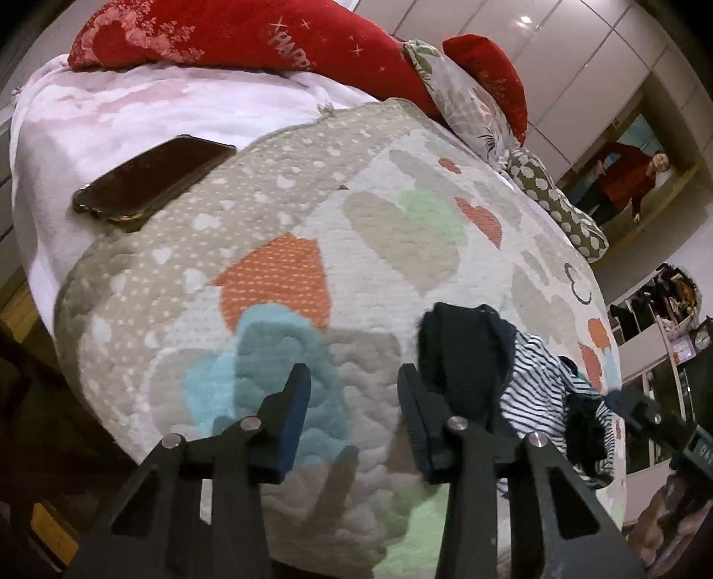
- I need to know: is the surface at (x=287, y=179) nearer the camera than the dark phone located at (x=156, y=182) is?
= No
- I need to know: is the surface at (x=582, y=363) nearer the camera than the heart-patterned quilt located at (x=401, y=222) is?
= No
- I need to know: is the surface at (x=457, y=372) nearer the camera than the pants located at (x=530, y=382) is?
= Yes
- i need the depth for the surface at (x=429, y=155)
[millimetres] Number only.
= 403
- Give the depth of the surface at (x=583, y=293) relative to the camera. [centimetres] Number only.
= 43.1
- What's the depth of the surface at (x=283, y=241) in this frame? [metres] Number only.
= 0.183
